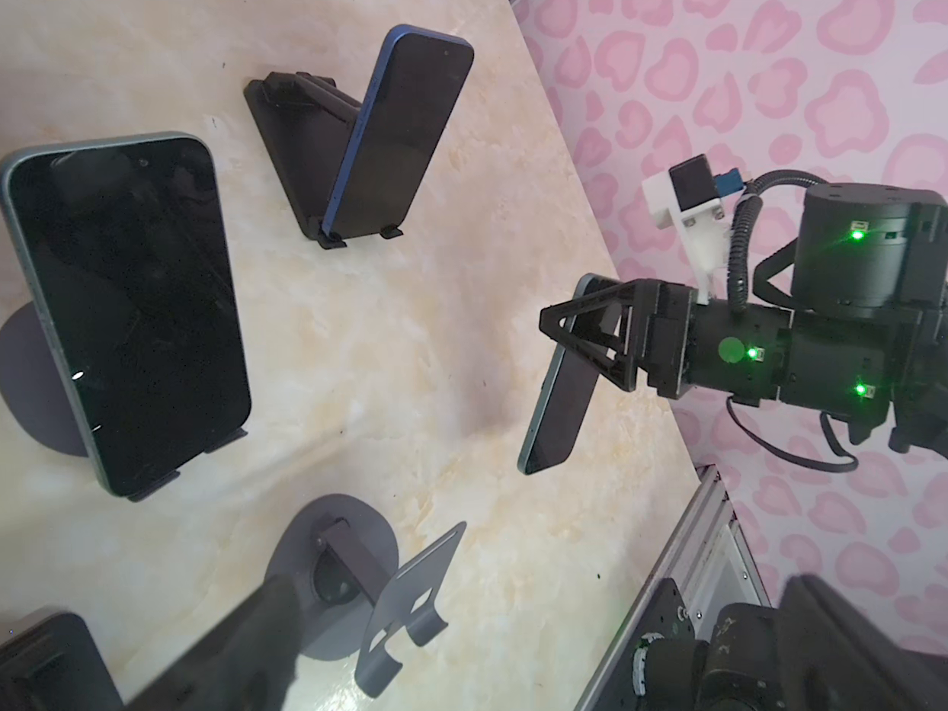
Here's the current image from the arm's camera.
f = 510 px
Which way across the photo must the phone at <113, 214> be dragged so that it reaches the small grey stand at <337, 557>? Answer right or left.
=> right
Would carrying the phone to the small grey stand at <337, 557> move it farther from the camera or closer to the camera?
=> farther
Someone wants to drag the round stand at <22, 363> to the small grey stand at <337, 557>. Do they drag it right or left in the picture?
=> right
which way does the phone move in the image to get to the small grey stand at <337, 557>, up or down?
=> down
Is the phone down or up from the round stand at <22, 363> as it appears in the image?
=> up
